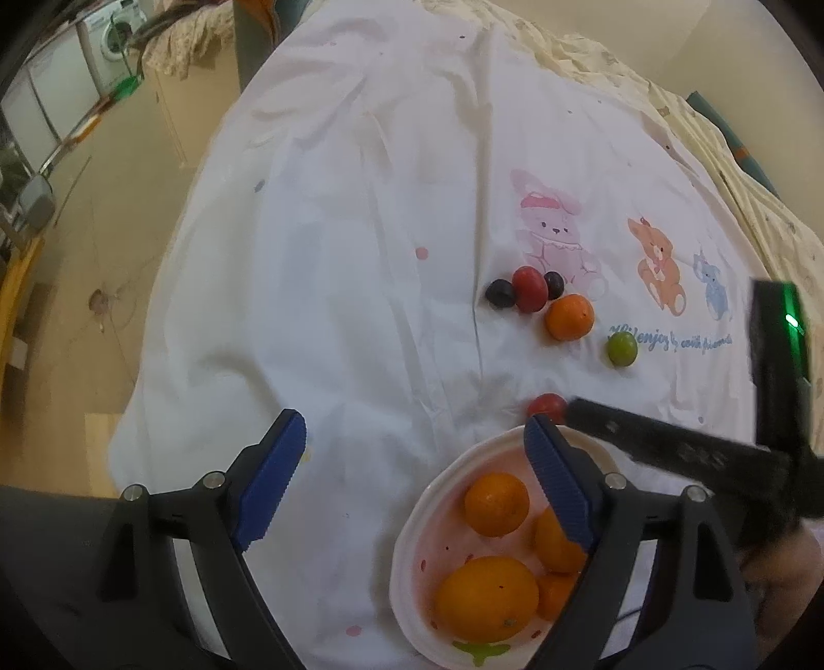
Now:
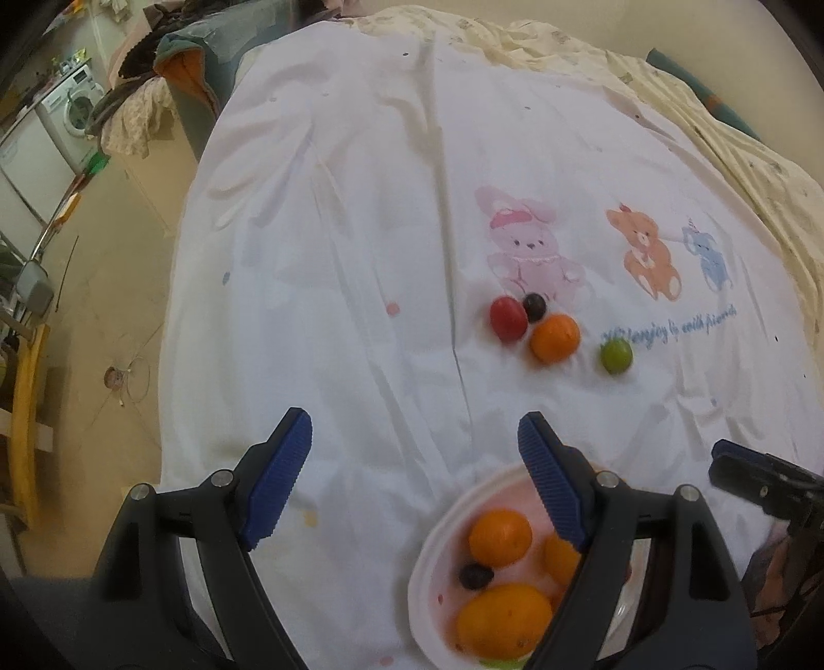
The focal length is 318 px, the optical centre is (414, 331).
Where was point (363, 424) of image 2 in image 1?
[374, 359]
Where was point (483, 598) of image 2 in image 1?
[471, 569]
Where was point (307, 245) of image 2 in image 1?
[345, 178]
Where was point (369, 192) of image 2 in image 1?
[412, 146]
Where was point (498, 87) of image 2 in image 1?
[544, 87]
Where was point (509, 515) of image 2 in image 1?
[508, 480]
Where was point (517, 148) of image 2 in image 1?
[555, 143]
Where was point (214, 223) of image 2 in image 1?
[252, 141]
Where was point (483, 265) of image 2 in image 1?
[510, 236]
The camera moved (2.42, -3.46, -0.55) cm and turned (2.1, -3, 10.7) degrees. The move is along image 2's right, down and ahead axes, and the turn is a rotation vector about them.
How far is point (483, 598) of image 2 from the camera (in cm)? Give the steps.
Match in image 1: (471, 569)
Lens distortion: too large to triangulate
Depth ≈ 15.0 cm
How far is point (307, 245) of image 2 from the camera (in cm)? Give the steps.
Match in image 1: (345, 178)
Lens distortion: too large to triangulate
Depth ≈ 25.3 cm
